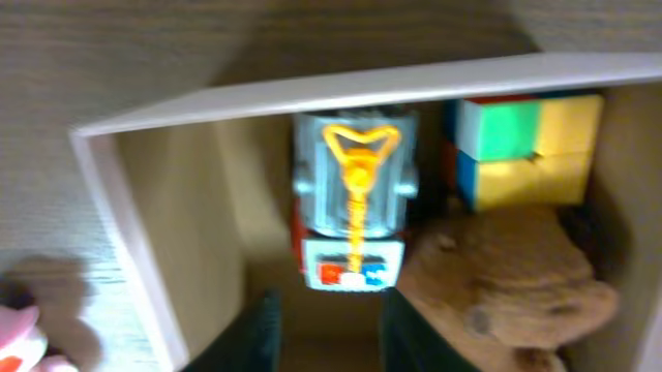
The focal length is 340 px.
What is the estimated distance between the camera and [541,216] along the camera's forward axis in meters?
0.144

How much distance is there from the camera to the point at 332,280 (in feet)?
0.474

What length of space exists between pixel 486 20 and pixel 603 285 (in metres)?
0.135

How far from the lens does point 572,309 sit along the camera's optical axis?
12.5cm

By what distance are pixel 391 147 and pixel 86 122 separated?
18.1 cm

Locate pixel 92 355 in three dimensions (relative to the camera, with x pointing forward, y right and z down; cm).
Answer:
(26.0, -18.8, 13.3)

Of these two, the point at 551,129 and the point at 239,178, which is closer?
the point at 551,129

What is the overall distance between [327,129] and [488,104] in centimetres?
6.9

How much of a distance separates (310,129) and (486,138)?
74 mm

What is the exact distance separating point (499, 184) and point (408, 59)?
0.082m

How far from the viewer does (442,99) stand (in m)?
0.186

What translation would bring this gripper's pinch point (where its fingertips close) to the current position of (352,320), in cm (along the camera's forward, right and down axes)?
(14.9, 1.5, 6.4)

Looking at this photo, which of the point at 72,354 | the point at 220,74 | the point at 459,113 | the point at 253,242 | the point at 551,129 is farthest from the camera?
the point at 72,354

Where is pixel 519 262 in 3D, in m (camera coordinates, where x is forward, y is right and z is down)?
(0.131, 0.073, 0.030)

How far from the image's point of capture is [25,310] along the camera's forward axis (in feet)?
0.758

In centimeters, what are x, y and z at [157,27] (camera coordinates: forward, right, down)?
(17.5, -9.2, -8.4)

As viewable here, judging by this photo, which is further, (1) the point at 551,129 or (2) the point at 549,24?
(2) the point at 549,24

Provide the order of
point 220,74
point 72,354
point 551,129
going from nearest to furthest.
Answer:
1. point 551,129
2. point 220,74
3. point 72,354

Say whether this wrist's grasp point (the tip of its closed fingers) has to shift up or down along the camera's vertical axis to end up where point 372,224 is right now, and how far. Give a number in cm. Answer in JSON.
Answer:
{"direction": "up", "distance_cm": 1.9}

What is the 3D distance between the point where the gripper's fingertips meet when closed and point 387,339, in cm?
1.9

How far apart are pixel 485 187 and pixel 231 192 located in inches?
5.59

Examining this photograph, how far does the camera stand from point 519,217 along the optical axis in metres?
0.144

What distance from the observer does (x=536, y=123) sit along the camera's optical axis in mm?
137

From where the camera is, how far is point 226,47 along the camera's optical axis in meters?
0.179

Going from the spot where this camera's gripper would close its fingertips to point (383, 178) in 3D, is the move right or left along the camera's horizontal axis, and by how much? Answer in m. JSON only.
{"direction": "right", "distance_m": 0.020}

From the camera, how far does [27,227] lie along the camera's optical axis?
8.61 inches

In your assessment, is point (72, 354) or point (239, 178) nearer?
point (239, 178)
